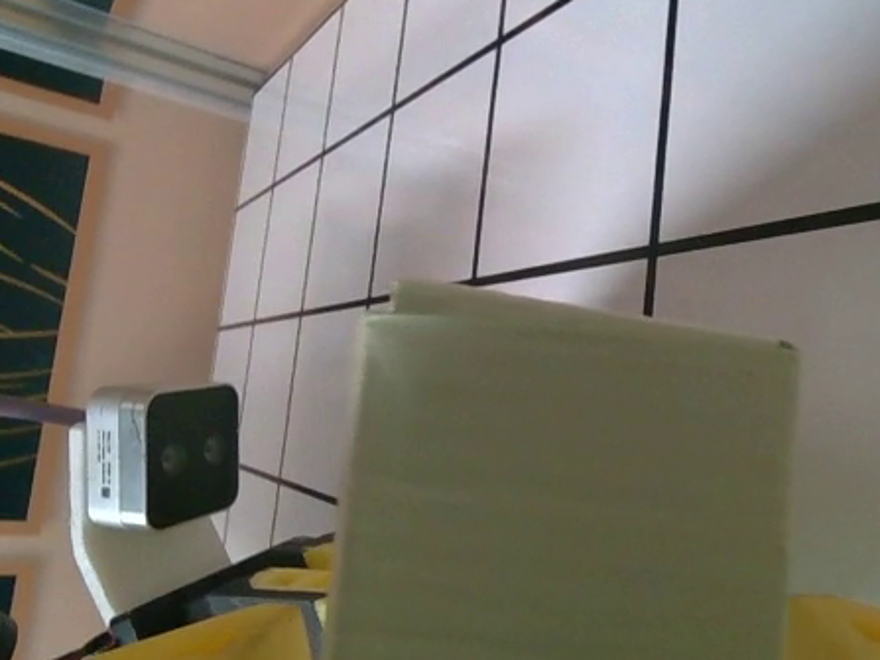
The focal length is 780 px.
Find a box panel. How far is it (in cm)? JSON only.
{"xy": [562, 544], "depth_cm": 6.9}
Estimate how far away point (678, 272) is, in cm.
21.5
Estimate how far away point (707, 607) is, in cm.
6.9
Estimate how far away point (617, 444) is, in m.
0.070
